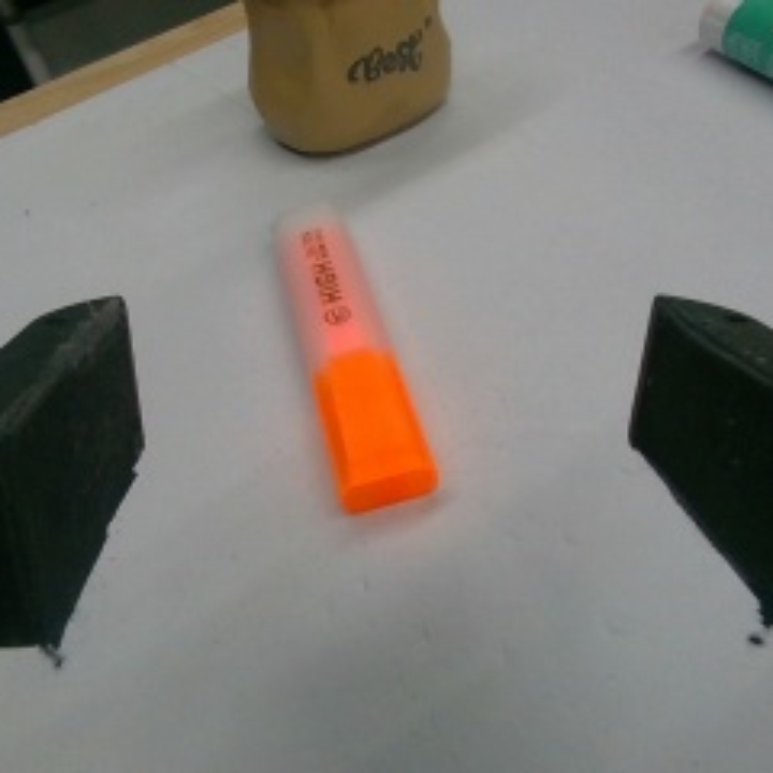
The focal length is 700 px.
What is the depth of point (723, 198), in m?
0.229
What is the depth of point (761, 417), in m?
0.080
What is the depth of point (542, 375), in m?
0.192
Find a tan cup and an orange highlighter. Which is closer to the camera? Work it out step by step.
Tan cup: at (349, 75), depth ≈ 26.1 cm
Orange highlighter: at (372, 429), depth ≈ 17.2 cm
Comparison: 17.2 < 26.1
Closer to the camera: orange highlighter
